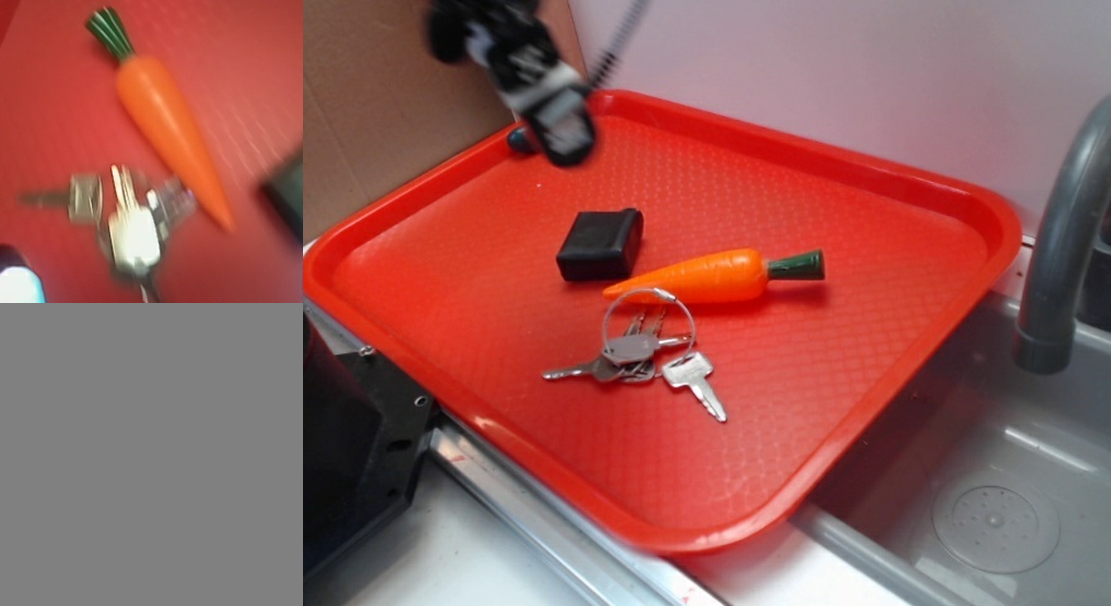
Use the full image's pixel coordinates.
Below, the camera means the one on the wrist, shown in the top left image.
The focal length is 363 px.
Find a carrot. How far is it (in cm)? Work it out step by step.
Position in the image: (169, 123)
Edges: (94, 11), (233, 218)
Span in the image = √((233 − 94)² + (218 − 11)²) = 249 px
Physical span ≈ 13.6 cm
Distance from the camera = focal length × physical span ÷ span in the image = 363 × 13.6 ÷ 249 = 19.8 cm
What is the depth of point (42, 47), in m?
0.215
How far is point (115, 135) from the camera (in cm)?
20.2
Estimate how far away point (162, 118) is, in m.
0.187
